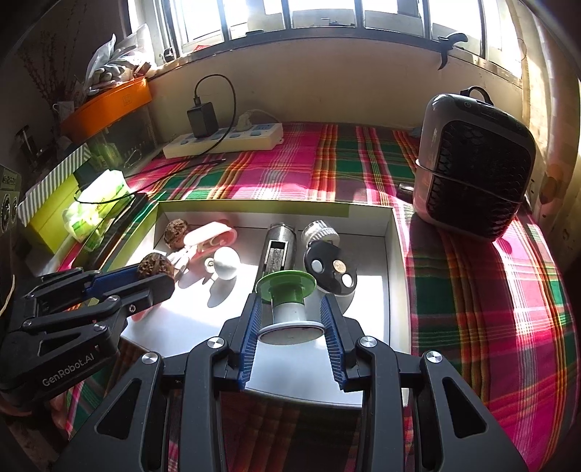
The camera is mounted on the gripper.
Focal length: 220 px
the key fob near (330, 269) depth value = 6 in
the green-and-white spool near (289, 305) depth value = 4 in
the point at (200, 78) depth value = 15 in
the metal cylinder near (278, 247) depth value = 7 in
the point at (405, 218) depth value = 8 in
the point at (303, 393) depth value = 5 in
